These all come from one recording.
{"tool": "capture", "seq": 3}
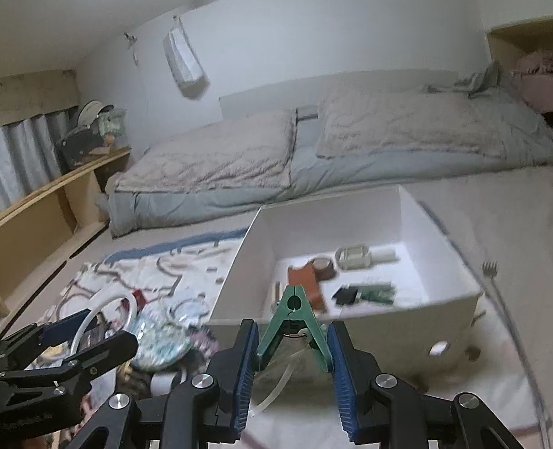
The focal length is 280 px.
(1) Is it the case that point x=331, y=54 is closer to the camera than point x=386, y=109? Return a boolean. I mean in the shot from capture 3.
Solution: False
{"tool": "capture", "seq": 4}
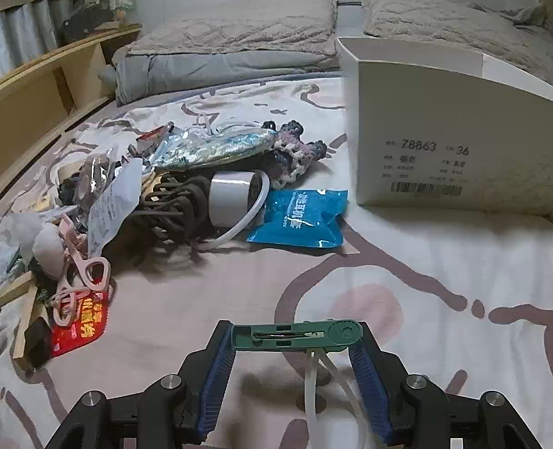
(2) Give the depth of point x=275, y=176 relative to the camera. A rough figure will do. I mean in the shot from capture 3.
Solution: 36 in.
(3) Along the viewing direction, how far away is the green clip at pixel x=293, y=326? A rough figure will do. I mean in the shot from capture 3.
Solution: 5 in.
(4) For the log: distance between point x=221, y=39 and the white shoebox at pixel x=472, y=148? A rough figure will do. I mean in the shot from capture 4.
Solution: 33 in.
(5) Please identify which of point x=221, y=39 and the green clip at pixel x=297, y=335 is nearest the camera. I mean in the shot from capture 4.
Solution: The green clip at pixel x=297, y=335.
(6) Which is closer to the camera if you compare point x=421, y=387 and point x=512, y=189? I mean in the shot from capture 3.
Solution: Point x=421, y=387.
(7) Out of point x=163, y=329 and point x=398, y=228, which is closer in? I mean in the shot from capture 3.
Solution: Point x=163, y=329.
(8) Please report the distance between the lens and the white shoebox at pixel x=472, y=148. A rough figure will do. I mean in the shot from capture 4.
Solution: 6 in.
